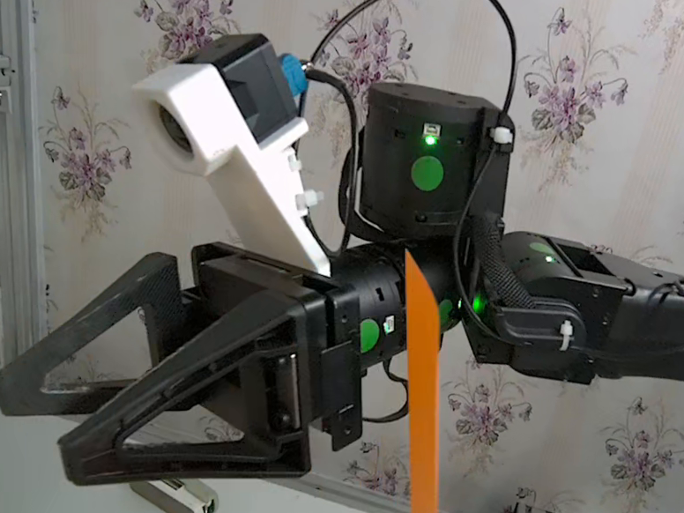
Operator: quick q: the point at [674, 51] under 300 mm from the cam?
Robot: no
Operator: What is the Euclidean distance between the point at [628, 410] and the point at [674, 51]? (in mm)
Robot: about 409 mm
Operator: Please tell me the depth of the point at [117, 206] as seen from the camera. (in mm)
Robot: about 849 mm
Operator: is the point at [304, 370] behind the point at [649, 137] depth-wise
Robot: no
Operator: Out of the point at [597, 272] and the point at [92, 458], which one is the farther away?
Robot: the point at [597, 272]
